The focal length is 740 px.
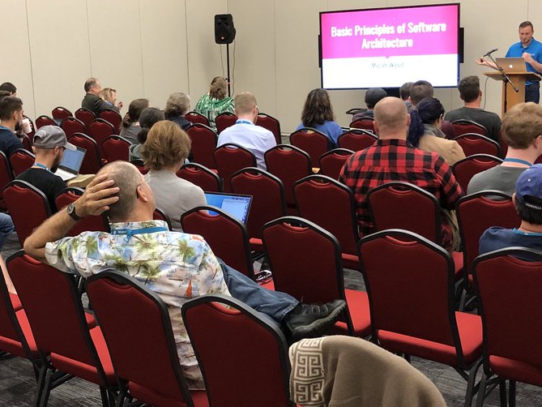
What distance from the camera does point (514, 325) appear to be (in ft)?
9.75

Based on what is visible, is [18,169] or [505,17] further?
[505,17]

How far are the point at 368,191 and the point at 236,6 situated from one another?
1171 centimetres

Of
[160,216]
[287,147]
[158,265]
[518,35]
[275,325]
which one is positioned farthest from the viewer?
[518,35]

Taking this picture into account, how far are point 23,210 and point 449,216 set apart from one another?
9.08 feet

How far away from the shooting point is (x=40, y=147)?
4.99 m

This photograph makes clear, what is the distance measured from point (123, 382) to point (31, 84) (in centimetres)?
1039

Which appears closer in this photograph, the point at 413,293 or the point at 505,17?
the point at 413,293

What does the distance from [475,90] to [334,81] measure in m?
6.26

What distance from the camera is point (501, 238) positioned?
307 centimetres

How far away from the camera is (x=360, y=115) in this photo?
9.08 m

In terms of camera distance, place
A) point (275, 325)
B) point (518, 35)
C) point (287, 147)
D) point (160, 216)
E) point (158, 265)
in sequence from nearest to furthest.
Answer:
1. point (275, 325)
2. point (158, 265)
3. point (160, 216)
4. point (287, 147)
5. point (518, 35)

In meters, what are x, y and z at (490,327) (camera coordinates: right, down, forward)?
(0.87, 0.49, 3.06)

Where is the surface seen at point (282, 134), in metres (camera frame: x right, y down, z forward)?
(0.21, -1.36, 14.70)

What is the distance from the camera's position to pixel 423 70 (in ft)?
42.1

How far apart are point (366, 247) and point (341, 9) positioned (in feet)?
37.6

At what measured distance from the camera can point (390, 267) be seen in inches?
127

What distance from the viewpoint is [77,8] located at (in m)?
13.0

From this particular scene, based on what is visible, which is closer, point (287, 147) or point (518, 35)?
point (287, 147)

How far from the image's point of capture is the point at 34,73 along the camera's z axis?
12472mm

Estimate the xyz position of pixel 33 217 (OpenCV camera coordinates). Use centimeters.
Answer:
(-160, 10, 491)

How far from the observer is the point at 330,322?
9.85ft

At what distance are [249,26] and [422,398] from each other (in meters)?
14.3
